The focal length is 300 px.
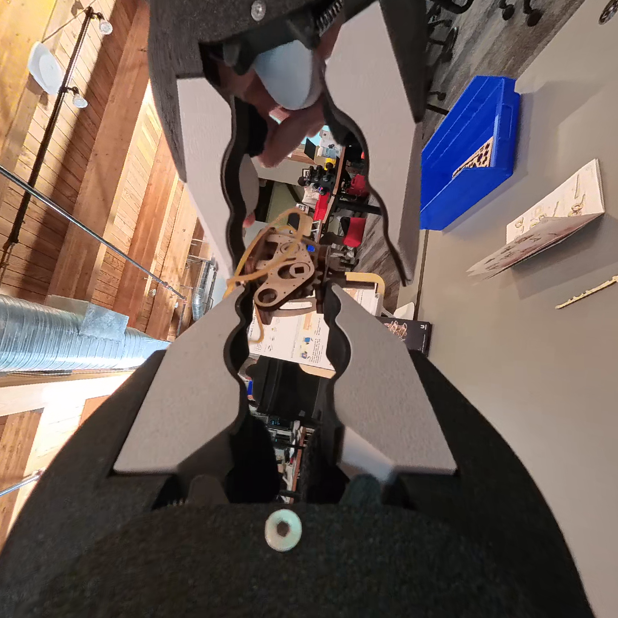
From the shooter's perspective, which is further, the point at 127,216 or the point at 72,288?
the point at 127,216

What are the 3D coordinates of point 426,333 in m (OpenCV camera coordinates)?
(0.302, 0.066, 0.810)

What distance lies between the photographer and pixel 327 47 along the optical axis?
13.4 cm

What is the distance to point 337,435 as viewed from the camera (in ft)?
0.232

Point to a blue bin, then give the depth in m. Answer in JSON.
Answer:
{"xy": [469, 153], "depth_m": 0.837}

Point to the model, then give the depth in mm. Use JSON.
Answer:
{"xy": [285, 274], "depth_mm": 136}

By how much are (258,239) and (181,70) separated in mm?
74

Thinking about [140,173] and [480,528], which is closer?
[480,528]

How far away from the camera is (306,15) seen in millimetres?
113

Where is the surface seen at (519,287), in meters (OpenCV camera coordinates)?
(0.361, -0.036, 0.553)

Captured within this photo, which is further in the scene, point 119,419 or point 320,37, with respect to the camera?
point 320,37

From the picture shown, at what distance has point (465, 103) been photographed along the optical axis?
2.367 ft

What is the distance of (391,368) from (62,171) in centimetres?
400.5

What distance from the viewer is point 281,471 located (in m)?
2.793

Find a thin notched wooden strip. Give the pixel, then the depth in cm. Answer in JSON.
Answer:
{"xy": [612, 280], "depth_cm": 40.0}

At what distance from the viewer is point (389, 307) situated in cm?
288.9

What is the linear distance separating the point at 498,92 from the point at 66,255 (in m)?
3.771

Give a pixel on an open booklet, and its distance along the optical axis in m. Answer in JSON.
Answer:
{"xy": [549, 227], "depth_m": 0.440}

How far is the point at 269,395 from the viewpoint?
193.2cm

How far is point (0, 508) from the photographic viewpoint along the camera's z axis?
2.576 metres

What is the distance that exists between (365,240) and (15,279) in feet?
13.760
